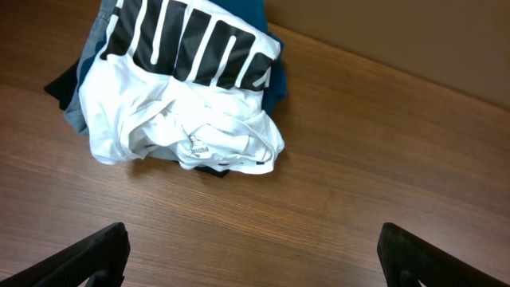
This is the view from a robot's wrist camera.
How far would the fingers have to move in a straight line to touch the blue garment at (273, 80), in centimetres? Roughly is fine.
30 cm
What's the horizontal offset of the white shirt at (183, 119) from the tool tip in this view, in centimetres? Roughly is fine.
8 cm left
how far do I still have to push forward to be even with the white shirt
Give it in centimetres. Roughly is fine.
21 cm
